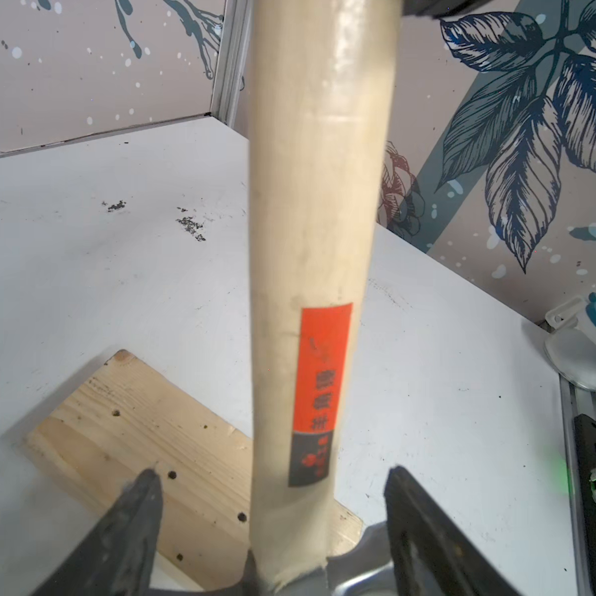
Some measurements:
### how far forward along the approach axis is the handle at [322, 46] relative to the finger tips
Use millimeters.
The handle at [322, 46]: 13 millimeters.

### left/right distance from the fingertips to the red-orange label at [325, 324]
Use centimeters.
About 1.4 centimeters right, I think.

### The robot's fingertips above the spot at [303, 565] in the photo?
Yes.

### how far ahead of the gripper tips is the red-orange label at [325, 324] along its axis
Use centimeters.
Looks like 1.0 centimeters.

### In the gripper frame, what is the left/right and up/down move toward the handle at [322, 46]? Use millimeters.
Go 9 millimeters right and 98 millimeters up.

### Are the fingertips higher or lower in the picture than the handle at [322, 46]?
The fingertips are lower in the picture.

